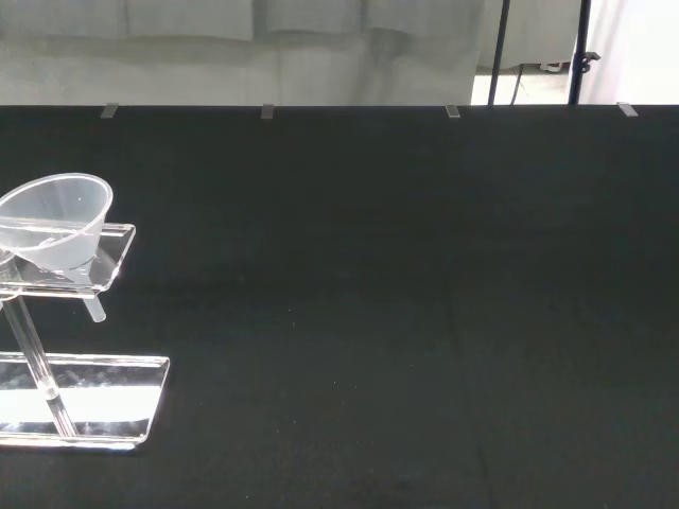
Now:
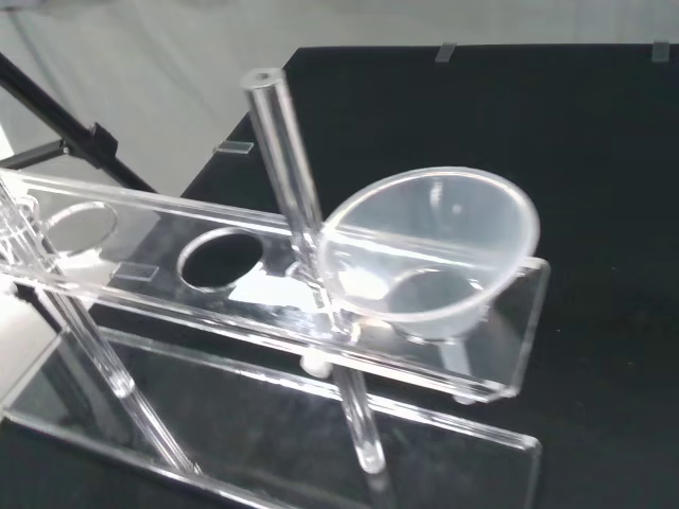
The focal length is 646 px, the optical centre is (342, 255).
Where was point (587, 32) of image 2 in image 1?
[231, 97]
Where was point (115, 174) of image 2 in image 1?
out of view
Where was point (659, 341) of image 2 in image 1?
[248, 292]
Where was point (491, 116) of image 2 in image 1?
[146, 158]
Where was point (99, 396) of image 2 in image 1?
out of view
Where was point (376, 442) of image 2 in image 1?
[50, 376]
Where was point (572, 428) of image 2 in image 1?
[191, 349]
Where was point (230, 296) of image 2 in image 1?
out of view
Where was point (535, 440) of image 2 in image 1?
[167, 359]
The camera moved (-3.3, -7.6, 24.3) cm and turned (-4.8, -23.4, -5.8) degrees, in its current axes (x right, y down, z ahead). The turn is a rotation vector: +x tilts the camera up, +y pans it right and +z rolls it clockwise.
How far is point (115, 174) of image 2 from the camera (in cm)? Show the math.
In image 1: out of view, so can't triangulate
Depth by eye ≈ 69.4 cm
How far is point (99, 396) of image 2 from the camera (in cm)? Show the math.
In image 1: out of view, so can't triangulate
Depth by eye ≈ 50.8 cm
